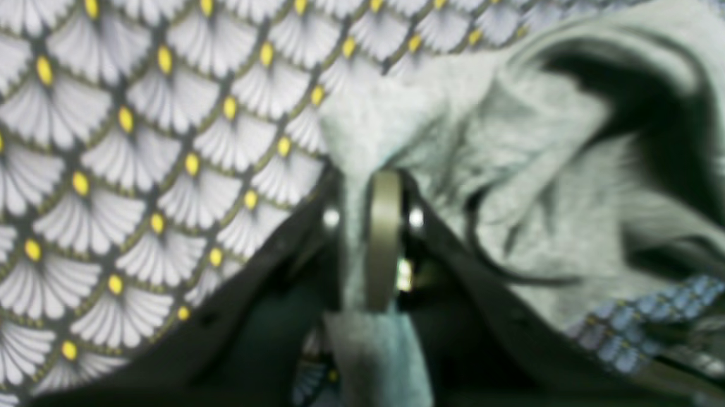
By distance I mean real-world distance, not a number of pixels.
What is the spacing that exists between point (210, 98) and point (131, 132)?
31 millimetres

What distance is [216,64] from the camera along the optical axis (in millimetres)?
138

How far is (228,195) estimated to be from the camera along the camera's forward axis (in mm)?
144

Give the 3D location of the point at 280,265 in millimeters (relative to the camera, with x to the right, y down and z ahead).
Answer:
(-19, 15, 80)

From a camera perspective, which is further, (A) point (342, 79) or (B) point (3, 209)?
(A) point (342, 79)

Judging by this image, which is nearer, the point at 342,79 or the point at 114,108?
the point at 114,108

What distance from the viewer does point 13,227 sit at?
0.381 ft

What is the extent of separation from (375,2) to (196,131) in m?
0.10

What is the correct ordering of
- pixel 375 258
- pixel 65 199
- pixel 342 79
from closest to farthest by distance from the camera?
pixel 375 258, pixel 65 199, pixel 342 79

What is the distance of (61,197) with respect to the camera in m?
0.12

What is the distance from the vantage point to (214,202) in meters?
0.14

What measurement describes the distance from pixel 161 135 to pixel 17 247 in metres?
0.06

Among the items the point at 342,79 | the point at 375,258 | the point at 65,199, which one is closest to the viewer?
the point at 375,258

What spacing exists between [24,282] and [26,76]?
71 mm

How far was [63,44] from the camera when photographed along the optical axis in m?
0.12

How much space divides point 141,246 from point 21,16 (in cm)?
8.5

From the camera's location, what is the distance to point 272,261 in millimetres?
81

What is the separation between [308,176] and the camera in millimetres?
157

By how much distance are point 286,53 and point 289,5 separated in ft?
0.07

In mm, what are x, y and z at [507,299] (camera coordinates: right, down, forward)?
(29, 20, 69)

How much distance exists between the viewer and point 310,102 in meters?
0.15

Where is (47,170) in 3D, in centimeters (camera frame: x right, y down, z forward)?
(-11.0, -1.1, 11.9)
